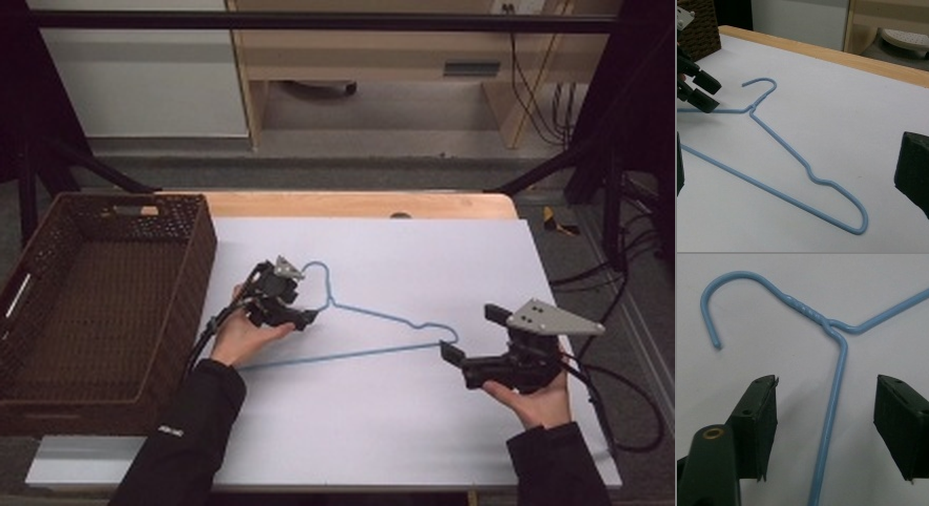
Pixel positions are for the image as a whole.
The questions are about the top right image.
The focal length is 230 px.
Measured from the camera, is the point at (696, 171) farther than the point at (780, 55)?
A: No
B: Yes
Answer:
A
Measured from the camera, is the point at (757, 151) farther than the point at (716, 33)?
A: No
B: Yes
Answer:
A
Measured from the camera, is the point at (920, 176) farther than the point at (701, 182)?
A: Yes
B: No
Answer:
B
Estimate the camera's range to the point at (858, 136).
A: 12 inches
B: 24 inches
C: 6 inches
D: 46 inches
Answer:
A
